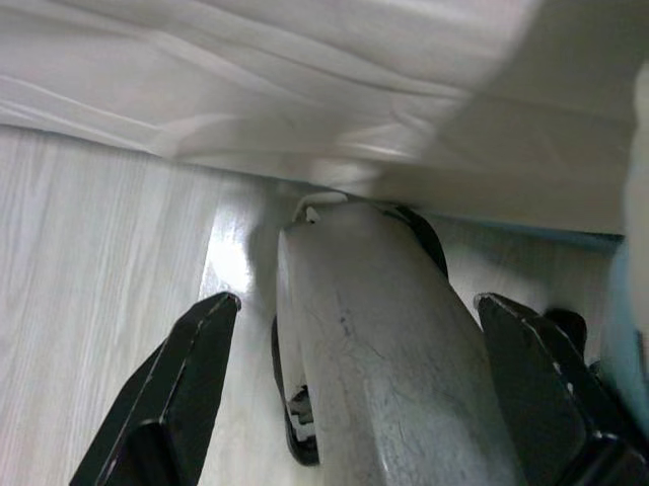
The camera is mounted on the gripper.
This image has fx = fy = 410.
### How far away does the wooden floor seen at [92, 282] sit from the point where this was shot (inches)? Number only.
18.9

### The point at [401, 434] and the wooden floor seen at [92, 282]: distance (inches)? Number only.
18.6

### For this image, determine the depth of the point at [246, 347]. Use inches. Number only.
19.9

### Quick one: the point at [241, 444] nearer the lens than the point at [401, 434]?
no

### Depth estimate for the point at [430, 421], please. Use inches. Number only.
4.5

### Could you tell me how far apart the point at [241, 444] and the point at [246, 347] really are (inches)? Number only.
4.8

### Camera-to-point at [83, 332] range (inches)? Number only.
18.9

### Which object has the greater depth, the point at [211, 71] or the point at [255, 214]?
point at [255, 214]

